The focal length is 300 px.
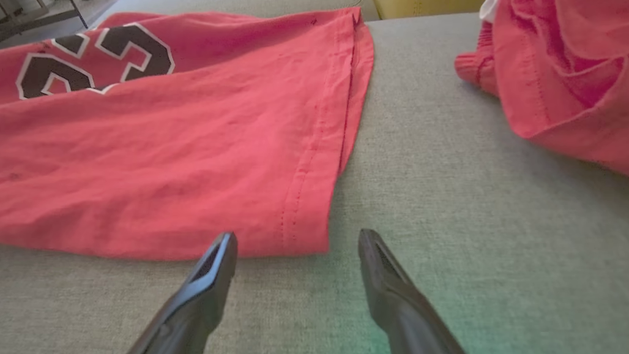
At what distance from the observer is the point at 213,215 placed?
127mm

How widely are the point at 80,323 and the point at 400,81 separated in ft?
0.732

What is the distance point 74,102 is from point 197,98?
7.2 centimetres

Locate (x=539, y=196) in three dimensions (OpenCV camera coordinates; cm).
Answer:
(10.0, 0.9, 13.8)

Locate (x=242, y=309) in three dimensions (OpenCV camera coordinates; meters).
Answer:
(-0.028, 0.052, 0.111)

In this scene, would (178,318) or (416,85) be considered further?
(416,85)

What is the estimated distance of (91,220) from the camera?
13.1cm

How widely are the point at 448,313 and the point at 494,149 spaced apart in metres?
0.092

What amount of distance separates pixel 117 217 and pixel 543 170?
20.1cm

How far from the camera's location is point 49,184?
143 mm

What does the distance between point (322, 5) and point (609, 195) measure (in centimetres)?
48.0

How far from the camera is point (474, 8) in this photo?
1.500 feet

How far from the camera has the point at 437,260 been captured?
0.396ft

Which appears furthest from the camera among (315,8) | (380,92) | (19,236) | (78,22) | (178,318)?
(78,22)

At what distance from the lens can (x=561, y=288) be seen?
0.110 meters

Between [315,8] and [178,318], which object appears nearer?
[178,318]

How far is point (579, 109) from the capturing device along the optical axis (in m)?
0.130

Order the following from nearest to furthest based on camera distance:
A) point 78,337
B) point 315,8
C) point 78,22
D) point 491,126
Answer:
1. point 78,337
2. point 491,126
3. point 315,8
4. point 78,22

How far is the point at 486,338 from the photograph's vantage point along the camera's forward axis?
100 mm

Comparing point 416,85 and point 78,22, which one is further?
point 78,22

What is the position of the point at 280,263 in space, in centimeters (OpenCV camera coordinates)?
(-1.4, 3.7, 12.4)

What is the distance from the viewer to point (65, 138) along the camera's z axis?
162 mm
